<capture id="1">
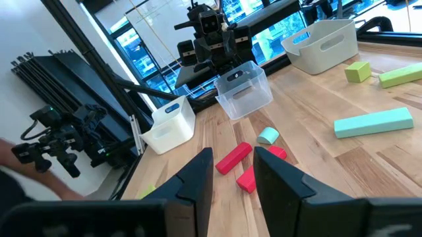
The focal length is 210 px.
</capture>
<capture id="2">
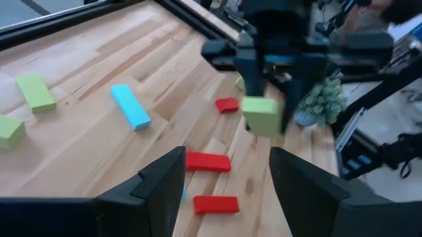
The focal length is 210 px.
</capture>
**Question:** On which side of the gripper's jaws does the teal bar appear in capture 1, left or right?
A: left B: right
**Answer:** B

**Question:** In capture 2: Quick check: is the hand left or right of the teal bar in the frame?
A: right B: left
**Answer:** A

